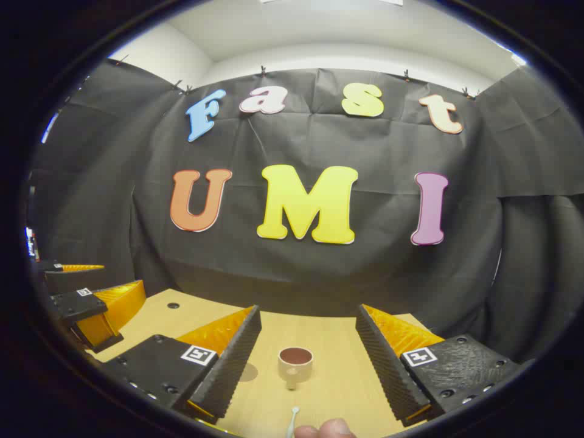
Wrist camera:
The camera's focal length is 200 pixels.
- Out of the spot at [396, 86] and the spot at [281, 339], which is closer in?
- the spot at [281, 339]
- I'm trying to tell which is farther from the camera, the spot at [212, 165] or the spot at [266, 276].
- the spot at [212, 165]
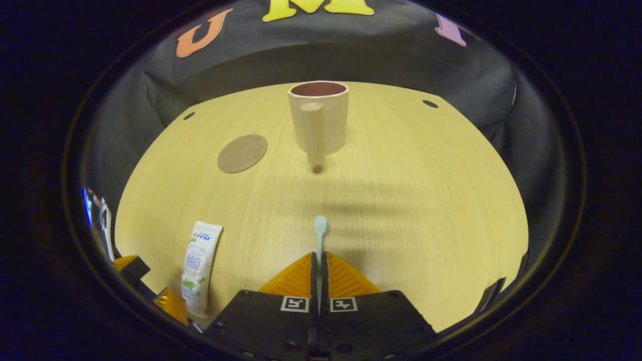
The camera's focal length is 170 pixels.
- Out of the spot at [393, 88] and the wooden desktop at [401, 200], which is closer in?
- the wooden desktop at [401, 200]
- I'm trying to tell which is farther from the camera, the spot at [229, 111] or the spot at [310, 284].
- the spot at [229, 111]
